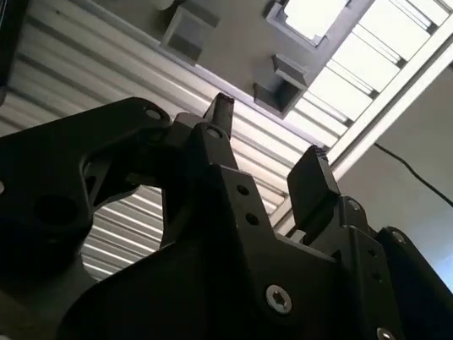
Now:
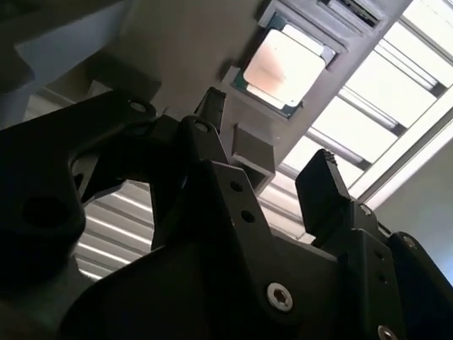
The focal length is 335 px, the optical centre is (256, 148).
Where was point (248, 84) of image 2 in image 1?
[287, 17]
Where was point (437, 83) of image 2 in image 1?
[431, 23]
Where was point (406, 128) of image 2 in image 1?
[407, 61]
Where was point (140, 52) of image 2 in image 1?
out of view
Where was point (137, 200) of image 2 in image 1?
hidden
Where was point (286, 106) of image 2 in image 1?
[315, 36]
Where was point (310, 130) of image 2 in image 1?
[331, 62]
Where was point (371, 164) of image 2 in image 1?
[378, 93]
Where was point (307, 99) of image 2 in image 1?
[330, 32]
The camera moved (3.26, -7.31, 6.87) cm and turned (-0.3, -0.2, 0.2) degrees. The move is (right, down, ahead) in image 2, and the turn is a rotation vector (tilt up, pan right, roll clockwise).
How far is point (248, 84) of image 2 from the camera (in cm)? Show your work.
Match in image 1: (287, 17)
Lens distortion: small
Corrected for the turn = (287, 17) rotated by (0.3, 0.2, -0.2) degrees = (288, 15)
Disparity in y = 15 - 84 = -69 px
Pixels from centre = 15 - 148 = -133 px
Depth = (focal length × move down - pixels from centre × move ahead) / disparity = (335 × (-7.31) - (-133) × 6.87) / (-69) = (-2448.85 - (-913.71)) / (-69) = -1535.14 / (-69) = 22.2 cm
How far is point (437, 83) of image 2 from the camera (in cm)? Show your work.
Match in image 1: (431, 23)
Lens distortion: small
Corrected for the turn = (431, 23) rotated by (0.3, 0.2, -0.2) degrees = (432, 20)
Disparity in y = 20 - 83 = -63 px
Pixels from centre = 20 - 148 = -128 px
Depth = (focal length × move down - pixels from centre × move ahead) / disparity = (335 × (-7.31) - (-128) × 6.87) / (-63) = (-2448.85 - (-879.36)) / (-63) = -1569.49 / (-63) = 24.9 cm
